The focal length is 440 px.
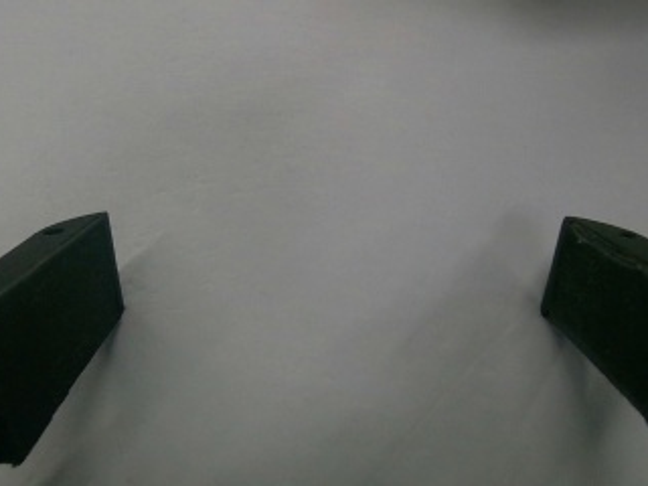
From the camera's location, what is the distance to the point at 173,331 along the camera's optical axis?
0.094 m

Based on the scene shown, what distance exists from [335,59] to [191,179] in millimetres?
55

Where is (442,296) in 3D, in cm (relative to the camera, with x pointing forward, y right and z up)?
(10.1, 2.7, -1.2)

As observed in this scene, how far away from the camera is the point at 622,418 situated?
9.3cm

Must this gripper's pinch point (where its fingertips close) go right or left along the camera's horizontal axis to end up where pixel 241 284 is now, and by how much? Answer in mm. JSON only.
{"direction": "left", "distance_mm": 23}

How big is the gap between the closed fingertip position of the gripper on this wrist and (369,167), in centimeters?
2.3

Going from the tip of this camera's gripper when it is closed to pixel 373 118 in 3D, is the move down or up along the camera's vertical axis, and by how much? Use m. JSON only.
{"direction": "up", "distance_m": 0.036}

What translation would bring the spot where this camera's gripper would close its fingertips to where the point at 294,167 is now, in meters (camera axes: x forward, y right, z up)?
(0.001, -0.012, 0.021)

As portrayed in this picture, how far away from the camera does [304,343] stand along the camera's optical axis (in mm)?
95

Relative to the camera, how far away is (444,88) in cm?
12.6

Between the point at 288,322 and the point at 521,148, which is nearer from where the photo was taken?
the point at 288,322

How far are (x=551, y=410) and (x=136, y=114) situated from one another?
0.122m

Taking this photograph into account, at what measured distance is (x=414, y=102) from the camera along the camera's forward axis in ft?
0.405

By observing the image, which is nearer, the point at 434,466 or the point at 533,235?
the point at 434,466

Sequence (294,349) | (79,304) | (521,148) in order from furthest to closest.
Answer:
(521,148)
(294,349)
(79,304)

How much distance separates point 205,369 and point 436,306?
0.172ft

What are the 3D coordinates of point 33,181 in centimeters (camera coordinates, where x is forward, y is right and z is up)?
(10.6, -7.3, 1.5)

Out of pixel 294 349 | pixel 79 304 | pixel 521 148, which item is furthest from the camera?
pixel 521 148

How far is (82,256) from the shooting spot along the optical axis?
73 millimetres

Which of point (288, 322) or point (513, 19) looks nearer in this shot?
point (288, 322)

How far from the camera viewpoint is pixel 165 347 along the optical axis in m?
0.092

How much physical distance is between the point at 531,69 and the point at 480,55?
0.60 inches

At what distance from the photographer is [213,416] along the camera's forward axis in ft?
0.288

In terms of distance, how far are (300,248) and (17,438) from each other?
64 millimetres

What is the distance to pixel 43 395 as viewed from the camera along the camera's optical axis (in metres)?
0.064

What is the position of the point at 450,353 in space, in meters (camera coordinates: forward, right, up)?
(0.096, 0.027, -0.024)
